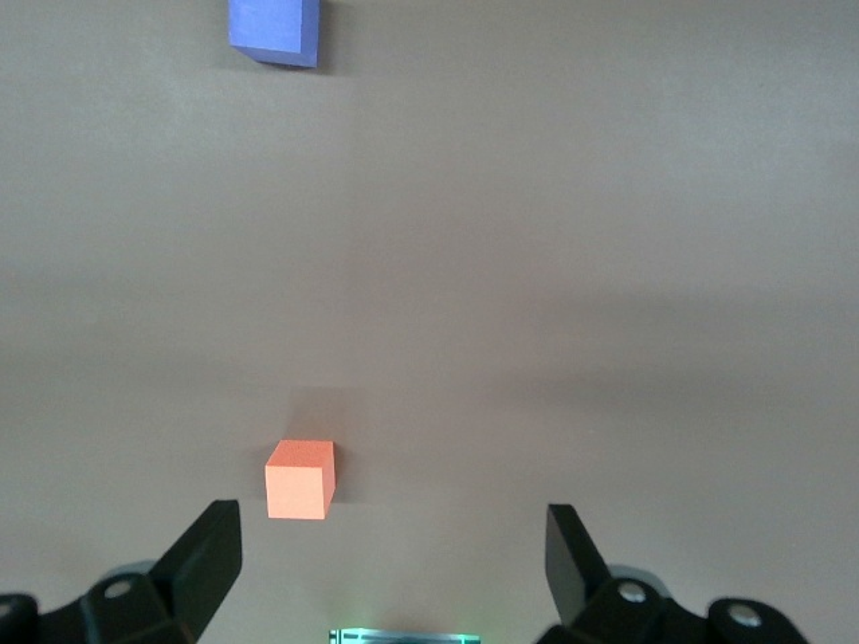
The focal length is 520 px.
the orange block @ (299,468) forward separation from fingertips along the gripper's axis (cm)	36.2
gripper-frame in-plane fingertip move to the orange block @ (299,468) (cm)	12.4 to the left and 13.3 down
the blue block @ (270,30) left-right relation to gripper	left
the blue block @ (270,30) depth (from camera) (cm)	42.2
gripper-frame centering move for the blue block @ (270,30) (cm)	12.0 to the left and 26.9 up
